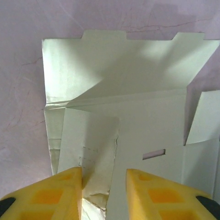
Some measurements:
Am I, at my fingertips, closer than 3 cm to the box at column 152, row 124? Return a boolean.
False
